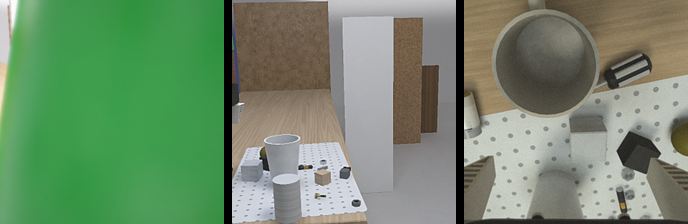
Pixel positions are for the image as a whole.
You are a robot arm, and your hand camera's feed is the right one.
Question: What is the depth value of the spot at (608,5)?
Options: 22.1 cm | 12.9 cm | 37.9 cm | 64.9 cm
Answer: 22.1 cm

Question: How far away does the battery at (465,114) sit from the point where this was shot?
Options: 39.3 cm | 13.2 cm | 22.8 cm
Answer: 22.8 cm

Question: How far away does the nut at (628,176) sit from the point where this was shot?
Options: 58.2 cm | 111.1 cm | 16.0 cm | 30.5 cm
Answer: 30.5 cm

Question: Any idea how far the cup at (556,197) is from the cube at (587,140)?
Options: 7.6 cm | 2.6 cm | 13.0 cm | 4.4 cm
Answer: 7.6 cm

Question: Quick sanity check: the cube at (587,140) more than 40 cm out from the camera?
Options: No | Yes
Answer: No

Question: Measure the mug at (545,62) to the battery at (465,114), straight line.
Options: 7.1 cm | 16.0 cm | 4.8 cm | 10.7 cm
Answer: 10.7 cm

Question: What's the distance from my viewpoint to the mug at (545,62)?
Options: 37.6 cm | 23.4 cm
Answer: 23.4 cm

